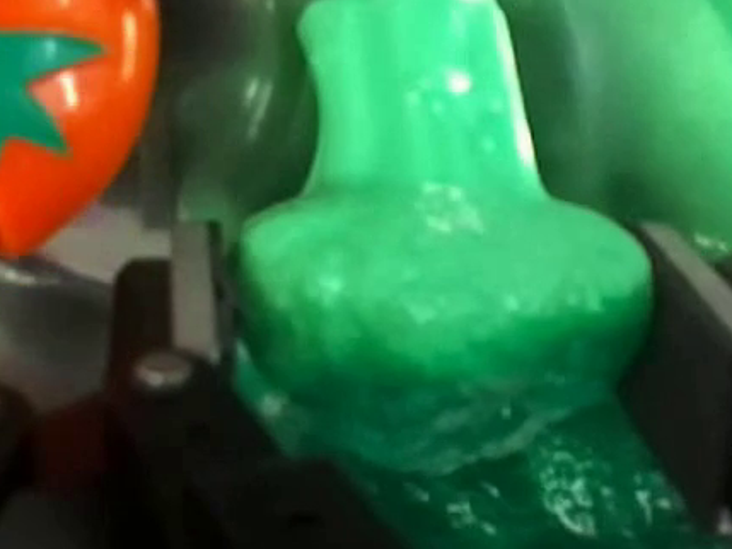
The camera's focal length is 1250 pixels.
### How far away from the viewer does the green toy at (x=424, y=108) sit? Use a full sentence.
The distance from the camera to the green toy at (x=424, y=108) is 16.4cm.

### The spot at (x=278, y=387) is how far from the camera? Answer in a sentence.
The distance from the camera to the spot at (x=278, y=387) comes out to 14.9cm.

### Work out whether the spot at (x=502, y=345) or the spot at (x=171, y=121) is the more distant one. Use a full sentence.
Between the spot at (x=502, y=345) and the spot at (x=171, y=121), the more distant from the lens is the spot at (x=171, y=121).

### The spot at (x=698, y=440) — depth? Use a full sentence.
Along the camera's viewing axis, the spot at (x=698, y=440) is 15.0cm out.

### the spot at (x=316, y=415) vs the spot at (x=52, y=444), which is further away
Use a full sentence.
Comparing the spot at (x=316, y=415) with the spot at (x=52, y=444), the object at greater depth is the spot at (x=316, y=415).

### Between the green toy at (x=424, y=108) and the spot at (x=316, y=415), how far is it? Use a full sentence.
A string stretched from the spot at (x=316, y=415) to the green toy at (x=424, y=108) would measure 4.3cm.

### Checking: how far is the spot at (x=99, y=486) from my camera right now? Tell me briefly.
Measured from the camera, the spot at (x=99, y=486) is 11.6cm away.

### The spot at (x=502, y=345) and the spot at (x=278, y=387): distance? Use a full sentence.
The estimated distance from the spot at (x=278, y=387) to the spot at (x=502, y=345) is 2.6cm.

